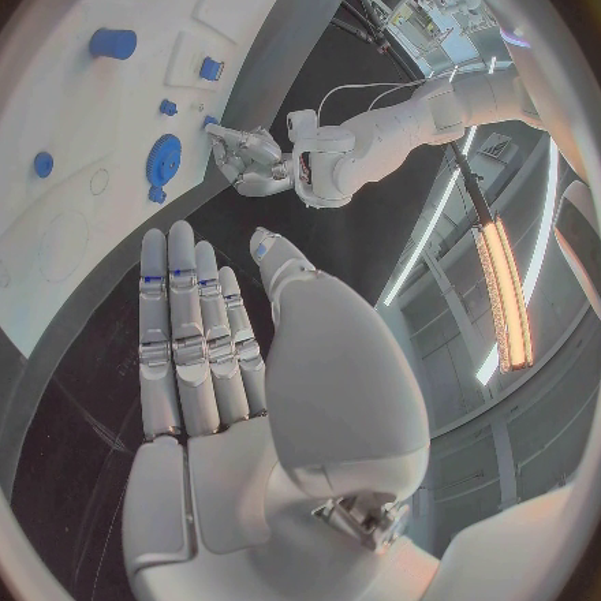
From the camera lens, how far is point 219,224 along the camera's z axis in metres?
0.877

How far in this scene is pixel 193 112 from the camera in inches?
6.96

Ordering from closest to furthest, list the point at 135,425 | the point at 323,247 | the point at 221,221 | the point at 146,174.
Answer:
the point at 146,174 → the point at 135,425 → the point at 221,221 → the point at 323,247

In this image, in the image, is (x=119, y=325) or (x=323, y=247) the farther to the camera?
(x=323, y=247)

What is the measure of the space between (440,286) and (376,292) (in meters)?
1.661

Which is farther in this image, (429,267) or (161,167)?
(429,267)

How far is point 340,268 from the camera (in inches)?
44.11

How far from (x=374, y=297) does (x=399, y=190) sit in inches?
23.44

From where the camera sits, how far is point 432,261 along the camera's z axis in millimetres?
2293

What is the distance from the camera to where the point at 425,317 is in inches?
99.01

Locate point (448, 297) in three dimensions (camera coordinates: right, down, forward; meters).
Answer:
(1.973, -0.045, 2.017)

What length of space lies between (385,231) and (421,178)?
438 mm

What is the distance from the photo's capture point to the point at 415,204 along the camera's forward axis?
107.2 centimetres

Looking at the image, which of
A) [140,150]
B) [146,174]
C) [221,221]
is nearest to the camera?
[140,150]

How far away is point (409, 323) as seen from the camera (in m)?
2.694

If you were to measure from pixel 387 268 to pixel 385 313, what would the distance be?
4.277 ft

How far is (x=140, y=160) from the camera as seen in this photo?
0.135 metres

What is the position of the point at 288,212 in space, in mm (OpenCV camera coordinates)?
(-59, -386, 963)

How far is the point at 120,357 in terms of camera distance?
1.405ft

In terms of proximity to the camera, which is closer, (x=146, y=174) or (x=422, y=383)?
(x=146, y=174)

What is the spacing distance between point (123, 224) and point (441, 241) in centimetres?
362.9

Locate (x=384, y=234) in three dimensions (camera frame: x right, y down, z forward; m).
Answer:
(0.541, -0.338, 1.092)

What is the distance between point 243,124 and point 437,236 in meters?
3.372
